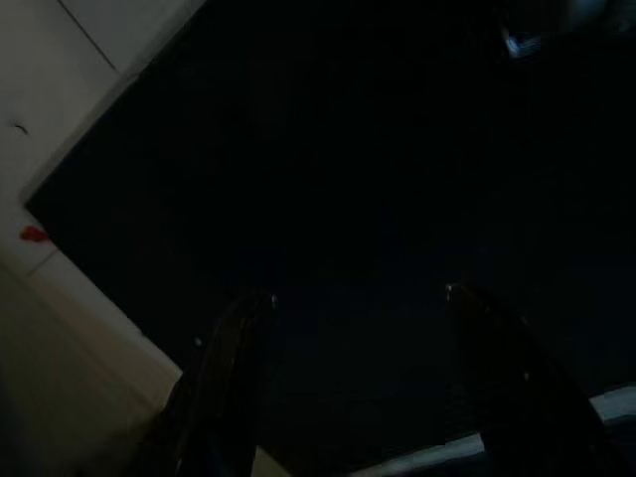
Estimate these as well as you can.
the spot at (x=499, y=323) z-depth - 8.5cm
depth reading for the spot at (x=189, y=414) - 6.5cm
the spot at (x=220, y=412) depth from viewpoint - 6.7cm
the spot at (x=165, y=415) z distance from camera - 6.6cm
the spot at (x=225, y=390) z distance from camera - 7.0cm
true distance the spot at (x=189, y=414) to the spot at (x=165, y=415) - 0.4cm
the spot at (x=204, y=410) depth estimate - 6.6cm
the spot at (x=204, y=410) to the spot at (x=499, y=323) straight line - 6.1cm
